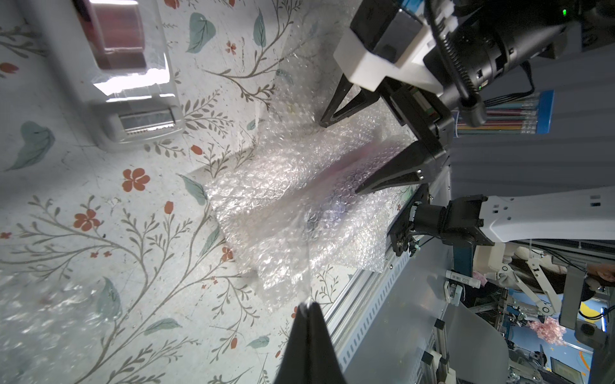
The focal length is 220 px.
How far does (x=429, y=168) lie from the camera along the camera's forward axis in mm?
174

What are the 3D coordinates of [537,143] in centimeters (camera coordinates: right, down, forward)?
(57.1, -11.3, 53.4)

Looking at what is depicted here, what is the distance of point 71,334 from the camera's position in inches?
5.54

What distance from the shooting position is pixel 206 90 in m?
0.184

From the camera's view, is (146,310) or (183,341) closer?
(146,310)

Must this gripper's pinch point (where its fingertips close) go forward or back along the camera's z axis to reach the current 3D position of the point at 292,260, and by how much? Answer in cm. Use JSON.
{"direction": "forward", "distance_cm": 10.2}

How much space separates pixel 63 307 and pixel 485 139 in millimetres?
826

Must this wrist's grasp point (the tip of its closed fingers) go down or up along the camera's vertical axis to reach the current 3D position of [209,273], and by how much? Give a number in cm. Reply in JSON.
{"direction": "down", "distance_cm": 2.1}

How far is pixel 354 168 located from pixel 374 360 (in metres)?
0.400

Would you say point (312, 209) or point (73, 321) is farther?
point (312, 209)

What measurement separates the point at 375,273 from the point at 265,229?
30.6 cm

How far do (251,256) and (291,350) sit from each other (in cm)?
11.7

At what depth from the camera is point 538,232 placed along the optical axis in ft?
1.004

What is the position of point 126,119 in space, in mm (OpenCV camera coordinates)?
(-105, -39, 124)

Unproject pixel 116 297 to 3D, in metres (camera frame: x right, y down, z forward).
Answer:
(-0.138, 0.072, 0.155)

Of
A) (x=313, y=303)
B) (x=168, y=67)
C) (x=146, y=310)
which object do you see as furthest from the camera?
(x=146, y=310)

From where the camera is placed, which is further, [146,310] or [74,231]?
[146,310]

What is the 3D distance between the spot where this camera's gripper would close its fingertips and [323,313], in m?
0.256

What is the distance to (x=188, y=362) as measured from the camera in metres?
0.194

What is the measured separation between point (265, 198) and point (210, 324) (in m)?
0.123

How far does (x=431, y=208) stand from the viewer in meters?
0.463

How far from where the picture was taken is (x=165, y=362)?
181 mm

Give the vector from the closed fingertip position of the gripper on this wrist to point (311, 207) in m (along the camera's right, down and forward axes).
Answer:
(0.004, -0.035, 0.128)

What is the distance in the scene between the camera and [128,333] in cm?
16.2

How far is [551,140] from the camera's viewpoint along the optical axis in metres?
0.515

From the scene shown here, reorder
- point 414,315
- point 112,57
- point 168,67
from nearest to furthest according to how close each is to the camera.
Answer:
point 112,57
point 168,67
point 414,315

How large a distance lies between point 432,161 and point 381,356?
0.470m
